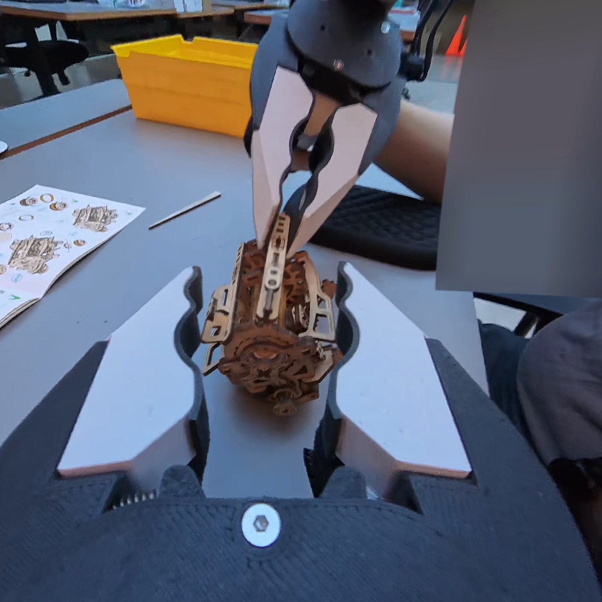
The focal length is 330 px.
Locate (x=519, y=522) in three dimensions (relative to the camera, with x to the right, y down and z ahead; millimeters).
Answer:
(35, 36, 58)

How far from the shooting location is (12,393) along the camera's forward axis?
0.606 ft

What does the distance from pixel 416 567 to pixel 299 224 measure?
0.16m

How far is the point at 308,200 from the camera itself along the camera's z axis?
18.7 centimetres

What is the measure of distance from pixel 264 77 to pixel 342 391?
0.18 m

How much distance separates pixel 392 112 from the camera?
20.4 cm

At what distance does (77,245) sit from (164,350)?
268mm

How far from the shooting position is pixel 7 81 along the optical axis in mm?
3212

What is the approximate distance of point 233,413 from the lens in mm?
198

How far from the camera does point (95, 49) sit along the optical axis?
180.86 inches

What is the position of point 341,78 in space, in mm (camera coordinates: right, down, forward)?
(22, -130, 194)

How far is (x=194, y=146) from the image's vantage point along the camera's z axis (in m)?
0.49

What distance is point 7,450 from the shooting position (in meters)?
0.06

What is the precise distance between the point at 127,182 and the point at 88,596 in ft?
1.43

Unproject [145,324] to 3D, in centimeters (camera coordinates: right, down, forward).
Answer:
(-4.6, 0.7, 9.4)

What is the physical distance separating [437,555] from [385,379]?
37mm

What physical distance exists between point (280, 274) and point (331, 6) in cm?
16.4

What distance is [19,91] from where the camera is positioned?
2961 mm
